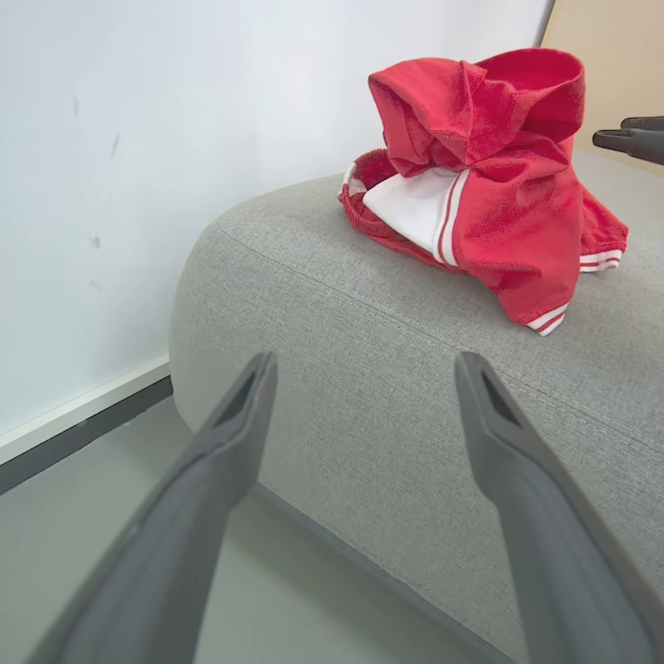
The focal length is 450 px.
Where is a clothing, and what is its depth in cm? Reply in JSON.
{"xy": [500, 212], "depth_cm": 28.2}
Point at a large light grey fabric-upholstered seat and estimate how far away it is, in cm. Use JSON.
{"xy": [601, 416], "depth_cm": 28.0}
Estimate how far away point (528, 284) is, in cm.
29.4
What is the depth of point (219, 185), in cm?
54.3
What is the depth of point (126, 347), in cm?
52.9
